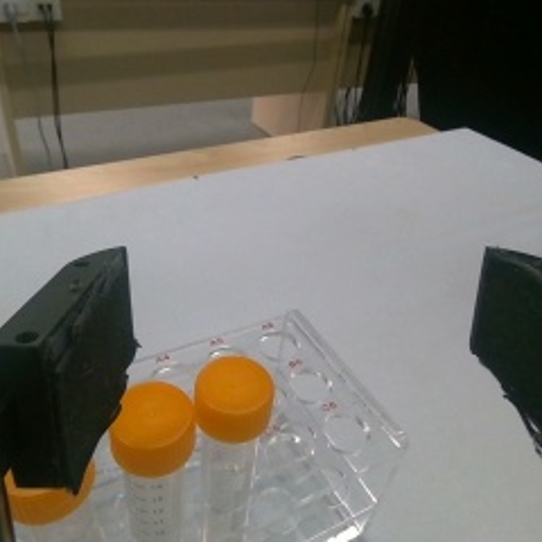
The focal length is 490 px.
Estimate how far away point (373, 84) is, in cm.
154.6
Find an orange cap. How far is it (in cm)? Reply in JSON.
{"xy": [233, 382], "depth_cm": 12.8}
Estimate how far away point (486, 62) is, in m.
1.276
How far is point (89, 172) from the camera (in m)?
0.509
